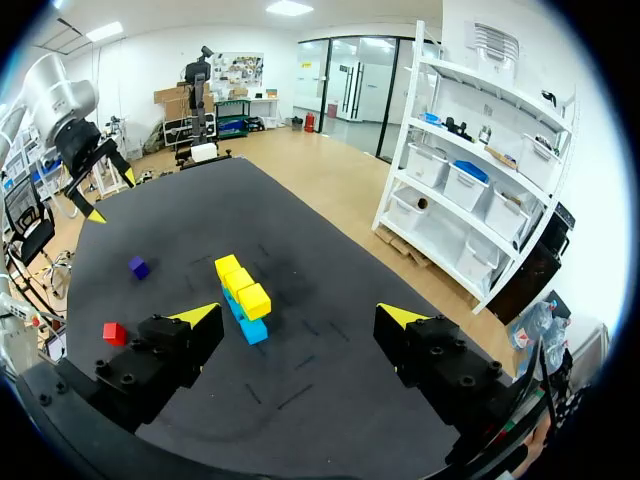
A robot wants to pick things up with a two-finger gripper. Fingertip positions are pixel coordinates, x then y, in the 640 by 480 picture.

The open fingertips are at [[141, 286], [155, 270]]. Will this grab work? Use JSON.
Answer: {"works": false, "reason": "misses"}

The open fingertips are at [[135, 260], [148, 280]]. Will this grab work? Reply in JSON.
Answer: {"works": true}

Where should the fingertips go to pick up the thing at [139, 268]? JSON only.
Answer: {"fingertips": [[135, 281], [150, 266]]}

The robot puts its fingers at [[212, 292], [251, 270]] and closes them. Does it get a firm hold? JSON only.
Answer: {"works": true}

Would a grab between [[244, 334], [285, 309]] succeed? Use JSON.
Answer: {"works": false, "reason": "off_balance"}

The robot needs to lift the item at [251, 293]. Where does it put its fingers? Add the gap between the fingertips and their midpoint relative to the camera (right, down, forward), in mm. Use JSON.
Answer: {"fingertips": [[220, 300], [262, 283]], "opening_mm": 65, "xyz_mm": [-90, 83, 277]}

